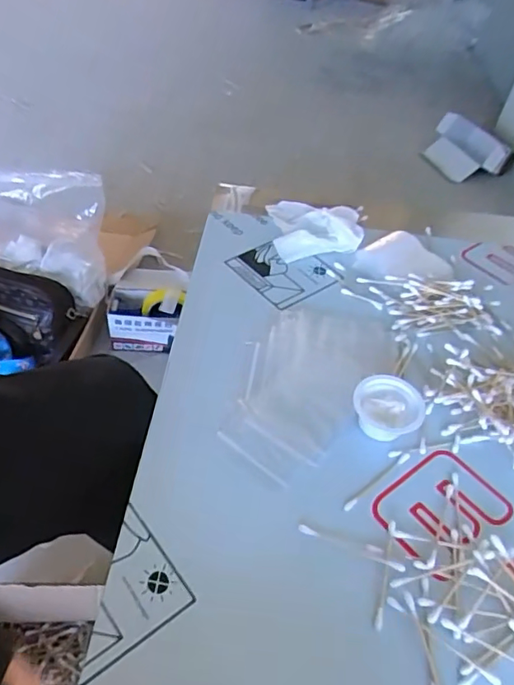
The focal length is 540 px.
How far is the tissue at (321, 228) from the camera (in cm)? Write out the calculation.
Edge pixels: (274, 240), (363, 239)
Real span ≈ 10.0 cm
Span in the image = √((363 - 274)² + (240 - 239)²) = 89 px
Depth = focal length · real span / span in the image = 540 · 10.0 / 89 = 60.7 cm
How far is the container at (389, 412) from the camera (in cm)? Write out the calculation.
Edge pixels: (353, 408), (426, 408)
Real span ≈ 5.9 cm
Span in the image = 426 - 353 = 73 px
Depth = focal length · real span / span in the image = 540 · 5.9 / 73 = 43.6 cm
